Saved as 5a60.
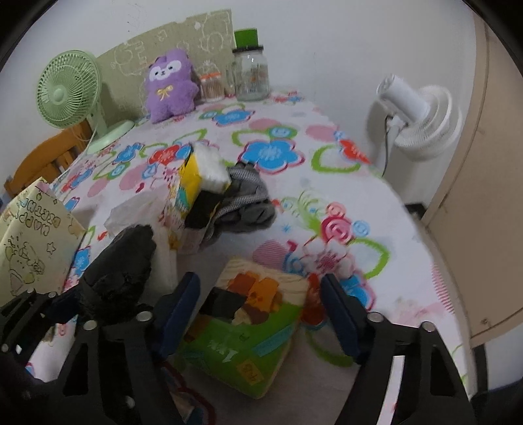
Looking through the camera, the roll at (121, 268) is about 93 millimeters away.
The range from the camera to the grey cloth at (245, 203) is 143 millimeters.
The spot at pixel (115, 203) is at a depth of 217 millimeters.
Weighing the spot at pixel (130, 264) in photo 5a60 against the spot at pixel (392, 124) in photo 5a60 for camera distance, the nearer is the spot at pixel (130, 264) in photo 5a60.
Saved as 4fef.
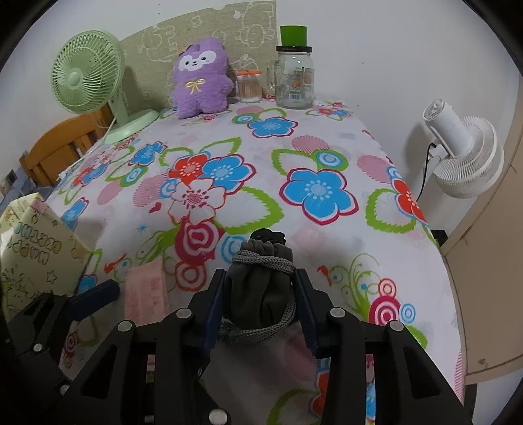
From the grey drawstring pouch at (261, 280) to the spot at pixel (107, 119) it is 738 millimeters.
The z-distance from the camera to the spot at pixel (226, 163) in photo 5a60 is 237 millimeters.
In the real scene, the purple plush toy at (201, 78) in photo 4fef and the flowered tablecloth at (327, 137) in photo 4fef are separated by 295 millimeters, point to point.
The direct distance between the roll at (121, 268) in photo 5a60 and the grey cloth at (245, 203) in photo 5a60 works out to 94 millimeters.
